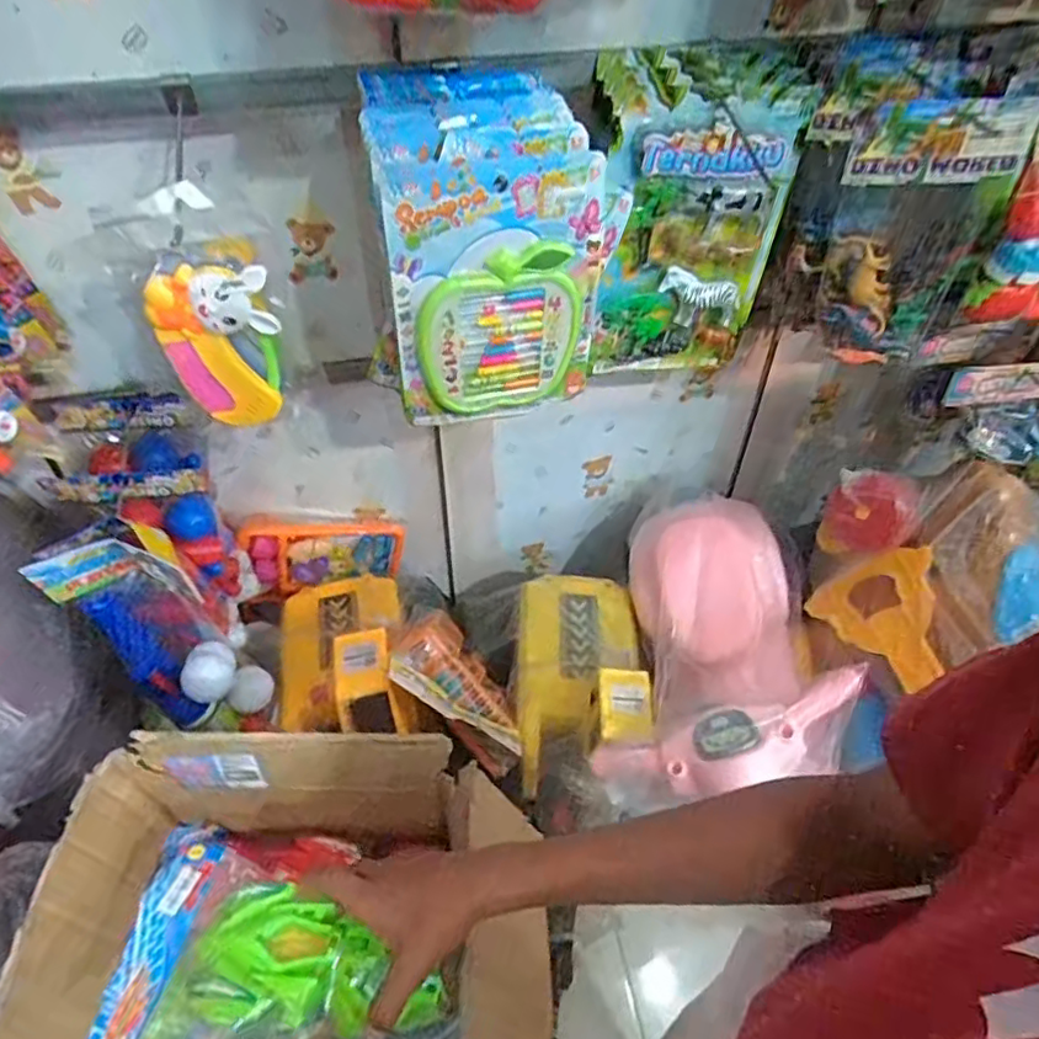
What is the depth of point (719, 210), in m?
0.855
